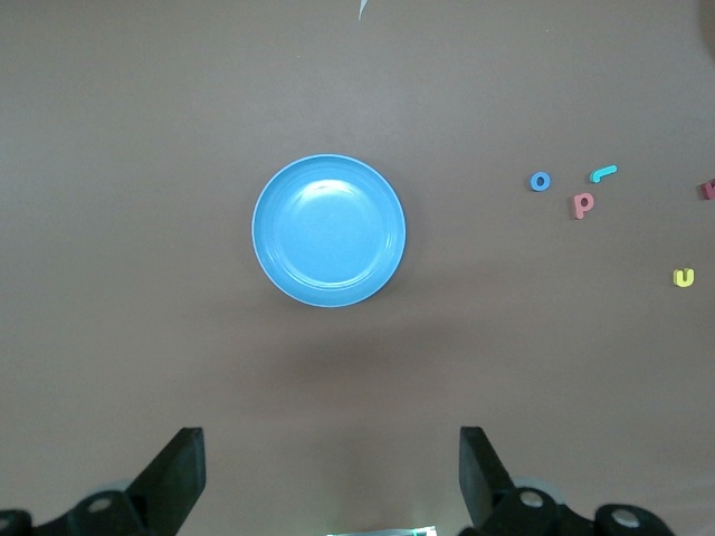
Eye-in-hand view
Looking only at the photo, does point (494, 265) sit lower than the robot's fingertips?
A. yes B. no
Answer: B
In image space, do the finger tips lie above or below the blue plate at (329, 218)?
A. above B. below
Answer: B
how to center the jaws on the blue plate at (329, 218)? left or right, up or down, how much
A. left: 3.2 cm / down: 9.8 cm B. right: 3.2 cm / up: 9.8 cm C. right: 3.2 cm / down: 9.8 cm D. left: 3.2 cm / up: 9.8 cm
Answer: D
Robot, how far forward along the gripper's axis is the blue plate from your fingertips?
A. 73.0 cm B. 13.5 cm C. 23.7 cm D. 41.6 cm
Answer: D
